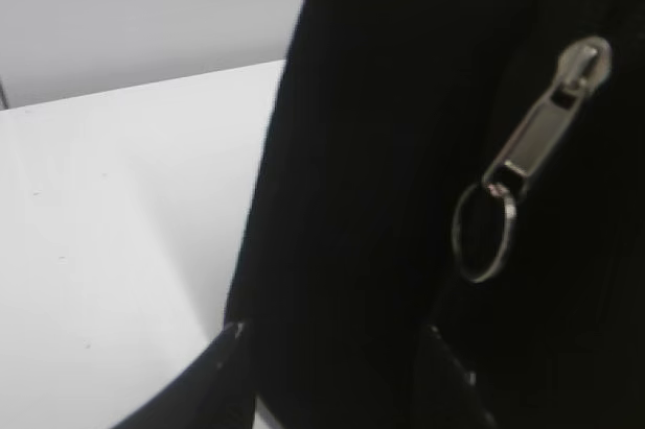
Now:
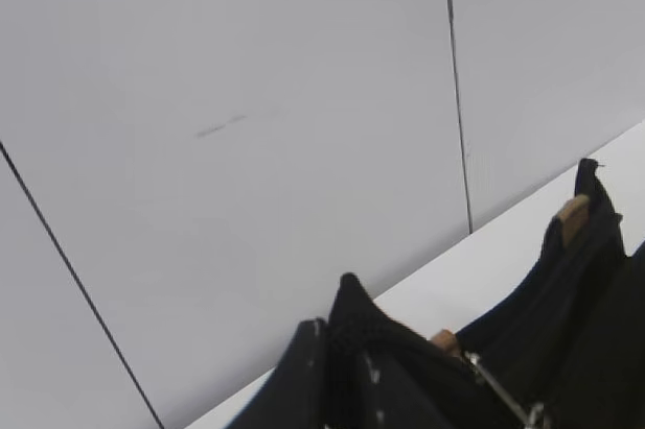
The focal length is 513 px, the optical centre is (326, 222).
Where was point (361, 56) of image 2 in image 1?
out of view
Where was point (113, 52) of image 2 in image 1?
out of view
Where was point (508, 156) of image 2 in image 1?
out of view
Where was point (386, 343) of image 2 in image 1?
on the gripper
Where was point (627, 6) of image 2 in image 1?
out of view
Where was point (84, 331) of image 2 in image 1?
out of view
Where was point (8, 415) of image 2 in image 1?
out of view
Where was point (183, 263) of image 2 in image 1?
out of view
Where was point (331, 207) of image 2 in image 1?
out of view
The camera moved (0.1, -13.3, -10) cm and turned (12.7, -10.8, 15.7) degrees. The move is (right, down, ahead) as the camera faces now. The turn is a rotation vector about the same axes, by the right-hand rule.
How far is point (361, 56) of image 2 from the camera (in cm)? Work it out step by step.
Match in image 1: out of view, so can't triangulate
Depth by eye ≈ 48.9 cm
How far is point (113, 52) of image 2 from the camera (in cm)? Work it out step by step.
Match in image 1: out of view, so can't triangulate
Depth by eye ≈ 37.5 cm
